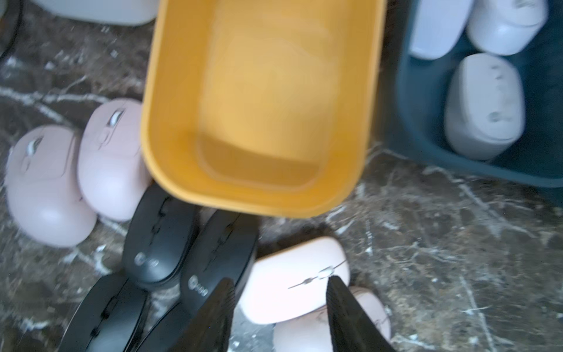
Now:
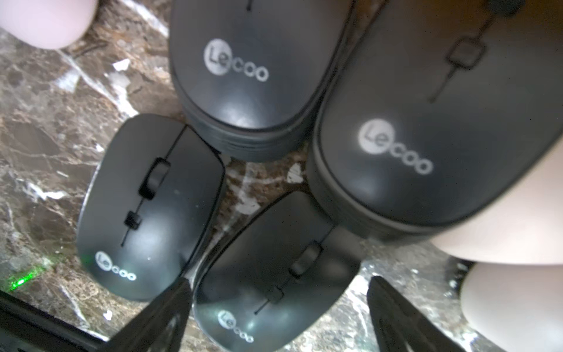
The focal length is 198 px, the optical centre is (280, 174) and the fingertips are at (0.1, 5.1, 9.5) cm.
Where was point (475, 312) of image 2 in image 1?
out of view
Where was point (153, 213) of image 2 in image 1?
[107, 326]
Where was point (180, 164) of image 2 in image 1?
[124, 297]
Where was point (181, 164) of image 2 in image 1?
[124, 297]
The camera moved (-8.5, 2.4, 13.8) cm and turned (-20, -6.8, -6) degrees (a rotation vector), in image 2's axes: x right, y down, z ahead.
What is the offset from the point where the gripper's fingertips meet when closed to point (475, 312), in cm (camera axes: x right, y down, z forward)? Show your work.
Match in image 1: out of view, so can't triangulate
Depth by eye ≈ 9.4 cm
Right of the camera ≈ 9.4 cm
Down from the camera ≈ 6.2 cm
From the fingertips = (right, down, depth) - fingertips = (9.4, 6.2, 9.4) - (0.1, 5.1, 9.5) = (9.3, 1.1, -0.1) cm
Would closing now pinch that exact spot? no
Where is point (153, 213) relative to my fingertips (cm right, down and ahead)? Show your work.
Match in image 1: (107, 326)
Lens distortion: small
Corrected for the turn = (107, 326) rotated by (20, 6.8, 6) degrees = (158, 217)
Shift in x = 158 - 153 = 5 px, too small to triangulate
Depth by eye ≈ 8.6 cm
Right of the camera = (x - centre x) * depth / focal length = (153 - 280) * 8.6 / 198 = -5.5 cm
Down from the camera = (y - centre y) * depth / focal length = (213 - 174) * 8.6 / 198 = 1.7 cm
From the fingertips = (right, down, depth) - fingertips = (-5.5, 1.7, 8.6) - (0.1, 5.1, 9.5) = (-5.6, -3.4, -0.9) cm
Would closing now pinch that exact spot? no
